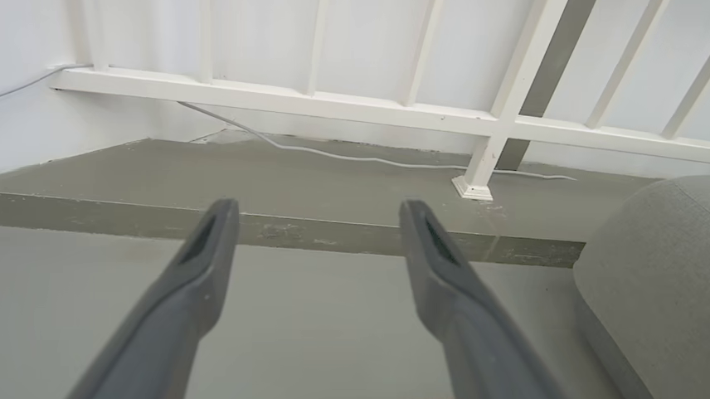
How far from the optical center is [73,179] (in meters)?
0.69

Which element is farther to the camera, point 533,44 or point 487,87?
point 487,87

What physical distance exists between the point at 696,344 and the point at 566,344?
23.9 centimetres

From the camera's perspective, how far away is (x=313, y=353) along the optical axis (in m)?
0.60

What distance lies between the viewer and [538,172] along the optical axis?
1.09 metres

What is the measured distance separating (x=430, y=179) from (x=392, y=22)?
36.6 centimetres

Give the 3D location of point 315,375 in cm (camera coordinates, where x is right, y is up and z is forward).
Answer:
(-5.7, -25.0, 57.7)

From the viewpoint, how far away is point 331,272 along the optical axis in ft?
2.43

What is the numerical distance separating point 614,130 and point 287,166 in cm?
68.0

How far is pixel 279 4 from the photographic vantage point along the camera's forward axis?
0.85 metres

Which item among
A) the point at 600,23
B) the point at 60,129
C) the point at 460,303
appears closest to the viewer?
the point at 460,303

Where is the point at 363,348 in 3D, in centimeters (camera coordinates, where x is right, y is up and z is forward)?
(1.2, -22.7, 62.8)

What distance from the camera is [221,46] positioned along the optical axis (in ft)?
2.80

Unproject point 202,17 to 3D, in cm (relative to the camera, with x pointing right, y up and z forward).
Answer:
(-25.0, 30.2, 63.5)

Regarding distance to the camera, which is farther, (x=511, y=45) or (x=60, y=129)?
(x=511, y=45)

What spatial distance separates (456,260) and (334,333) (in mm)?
589

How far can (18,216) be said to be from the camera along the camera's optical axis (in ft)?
2.12

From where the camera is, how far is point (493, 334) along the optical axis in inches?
2.79

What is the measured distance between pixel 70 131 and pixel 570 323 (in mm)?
991

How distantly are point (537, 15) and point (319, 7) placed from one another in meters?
0.38

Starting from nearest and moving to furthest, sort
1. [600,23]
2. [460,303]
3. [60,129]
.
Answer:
[460,303] < [60,129] < [600,23]

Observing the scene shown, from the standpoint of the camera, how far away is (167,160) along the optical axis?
800 millimetres

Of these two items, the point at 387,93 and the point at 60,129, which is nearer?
the point at 60,129
